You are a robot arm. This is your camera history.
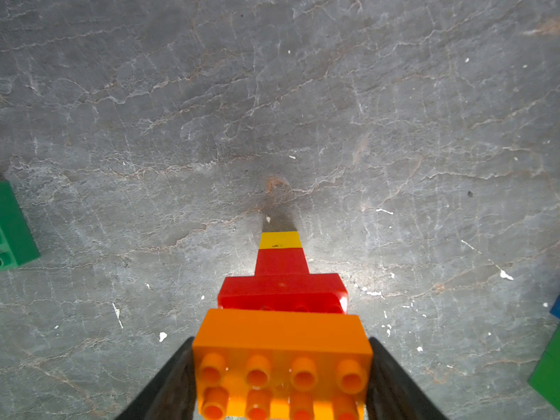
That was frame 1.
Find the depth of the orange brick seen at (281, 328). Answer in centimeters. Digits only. 8.8
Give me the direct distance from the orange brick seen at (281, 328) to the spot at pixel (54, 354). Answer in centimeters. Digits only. 27.0
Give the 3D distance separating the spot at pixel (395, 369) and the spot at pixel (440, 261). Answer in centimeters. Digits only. 17.9
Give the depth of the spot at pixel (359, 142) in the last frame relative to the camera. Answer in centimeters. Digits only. 19.1
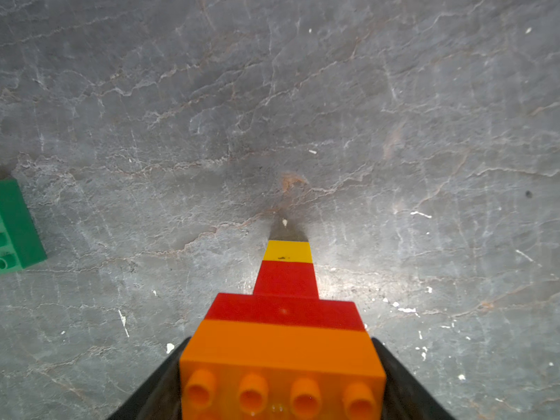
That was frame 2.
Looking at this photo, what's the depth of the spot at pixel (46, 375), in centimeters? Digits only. 21.9
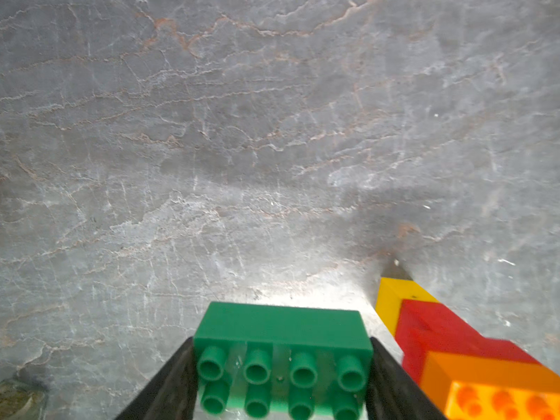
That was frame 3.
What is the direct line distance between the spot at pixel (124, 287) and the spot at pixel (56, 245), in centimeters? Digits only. 6.7
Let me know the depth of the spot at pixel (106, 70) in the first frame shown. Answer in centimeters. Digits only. 17.6
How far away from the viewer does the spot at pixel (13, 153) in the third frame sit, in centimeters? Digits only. 19.9
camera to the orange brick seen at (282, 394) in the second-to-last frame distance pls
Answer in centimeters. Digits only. 7.0
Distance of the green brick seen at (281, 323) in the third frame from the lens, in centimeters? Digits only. 9.0
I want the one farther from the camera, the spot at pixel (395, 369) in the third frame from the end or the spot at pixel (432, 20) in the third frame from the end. spot at pixel (432, 20) in the third frame from the end
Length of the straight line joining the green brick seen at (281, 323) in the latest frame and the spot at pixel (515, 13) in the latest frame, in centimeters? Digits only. 27.7
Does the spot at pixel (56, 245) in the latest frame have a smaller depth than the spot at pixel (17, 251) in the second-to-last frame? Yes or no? No
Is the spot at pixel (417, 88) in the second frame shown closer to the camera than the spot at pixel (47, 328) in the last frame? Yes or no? Yes
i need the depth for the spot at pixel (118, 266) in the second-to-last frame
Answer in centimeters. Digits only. 19.3
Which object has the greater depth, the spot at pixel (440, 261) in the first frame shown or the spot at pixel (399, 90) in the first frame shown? spot at pixel (440, 261) in the first frame shown
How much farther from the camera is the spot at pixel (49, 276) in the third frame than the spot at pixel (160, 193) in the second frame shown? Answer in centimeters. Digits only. 3.3
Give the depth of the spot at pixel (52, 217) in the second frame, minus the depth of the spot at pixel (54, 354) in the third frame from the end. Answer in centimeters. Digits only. -3.5
